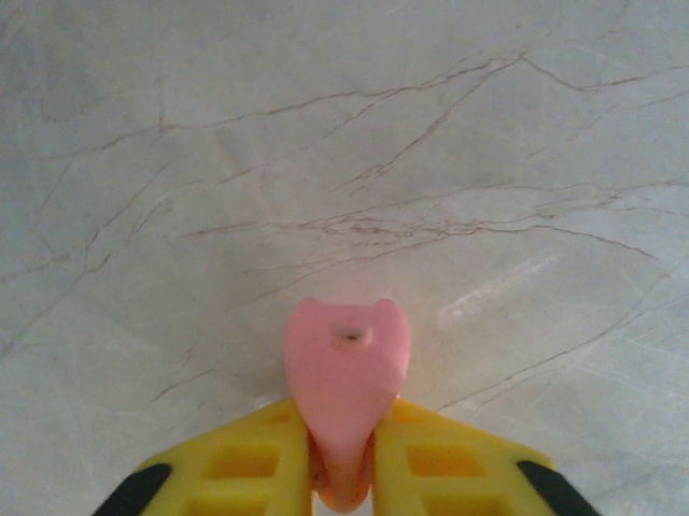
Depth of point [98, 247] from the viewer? 9.5 centimetres
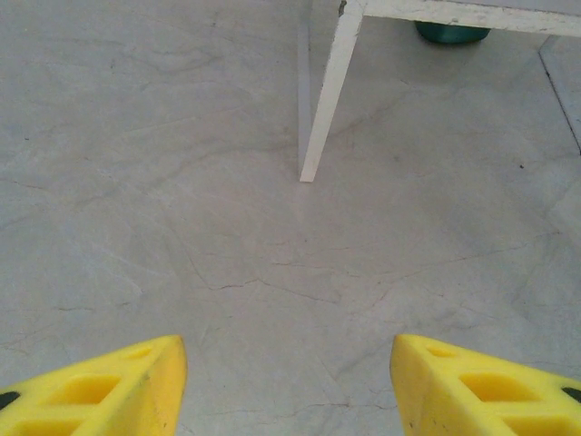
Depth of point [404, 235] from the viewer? 29.1 centimetres
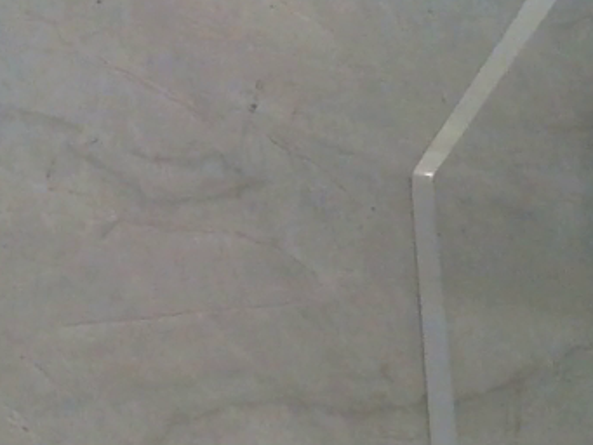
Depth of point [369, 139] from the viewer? 38.3 centimetres
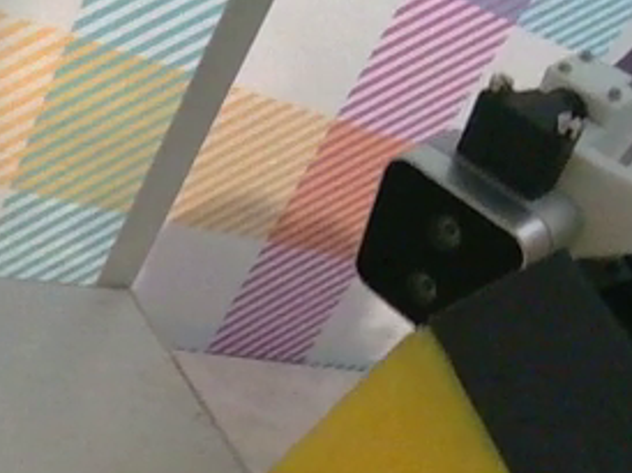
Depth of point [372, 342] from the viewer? 69.3 centimetres
